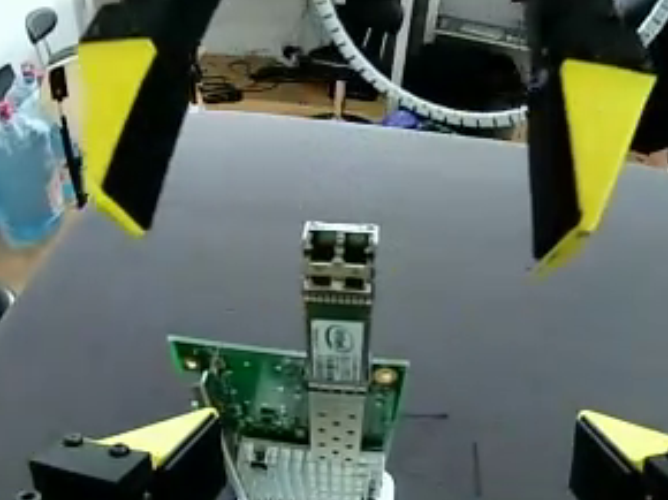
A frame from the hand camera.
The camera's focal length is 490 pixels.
1. Compared to the optical module at 339,279, how much farther from the lens is the green card at 293,402?
0.025 m
2. Could you estimate how far the dark tabletop at 533,321 is from the camera?
0.331 m
3. Is the spot at pixel 507,448 nearer than 0.11 m to the camera or not?
no
4. distance camera the spot at pixel 473,14
2.391 m
5. Please compute the straight-line distance between the optical module at 339,279 and the dark tabletop at 533,321.
0.266 m
6. how much deeper in the frame is the spot at pixel 238,144 than the spot at pixel 567,395
0.238 m
